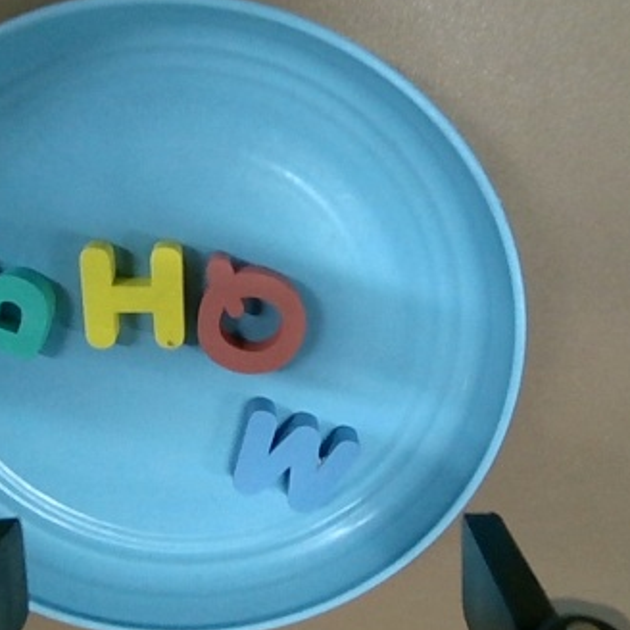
- Is the blue plate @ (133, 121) inside 20cm of the manipulator's finger tips? Write 1 for yes and 0 for no.
- 1
